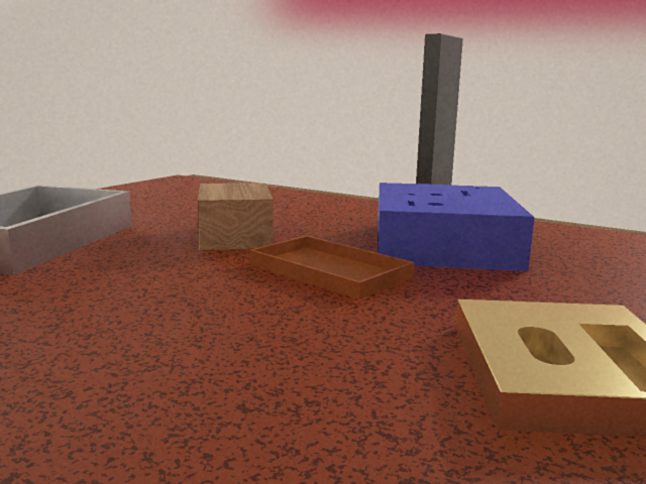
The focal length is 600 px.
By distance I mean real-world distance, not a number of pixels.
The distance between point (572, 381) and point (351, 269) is 0.26 m.
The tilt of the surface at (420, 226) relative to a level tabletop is 90°.
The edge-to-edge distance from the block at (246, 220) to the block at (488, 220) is 0.11 m.
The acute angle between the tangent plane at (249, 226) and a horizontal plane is 90°.
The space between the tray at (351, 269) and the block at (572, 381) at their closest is 0.08 m.
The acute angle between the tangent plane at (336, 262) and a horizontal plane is 0°.
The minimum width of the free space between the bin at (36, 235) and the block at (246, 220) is 0.08 m.
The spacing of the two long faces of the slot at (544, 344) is 0.02 m.
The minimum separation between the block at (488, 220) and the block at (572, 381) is 0.14 m.
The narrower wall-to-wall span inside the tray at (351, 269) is 0.07 m.
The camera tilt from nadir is 75°.
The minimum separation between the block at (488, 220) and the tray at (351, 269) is 0.01 m.
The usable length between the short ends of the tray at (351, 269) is 0.13 m.
